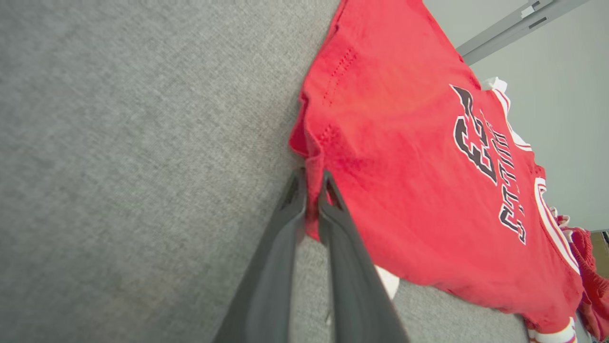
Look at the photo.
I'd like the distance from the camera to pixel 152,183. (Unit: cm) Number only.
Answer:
7.4
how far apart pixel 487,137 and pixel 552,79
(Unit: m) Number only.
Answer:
0.557
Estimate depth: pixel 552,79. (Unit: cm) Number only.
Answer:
55.4
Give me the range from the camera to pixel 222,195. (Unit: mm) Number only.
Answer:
85
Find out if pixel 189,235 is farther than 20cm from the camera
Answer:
Nope.
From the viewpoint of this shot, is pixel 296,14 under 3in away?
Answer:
Nope.
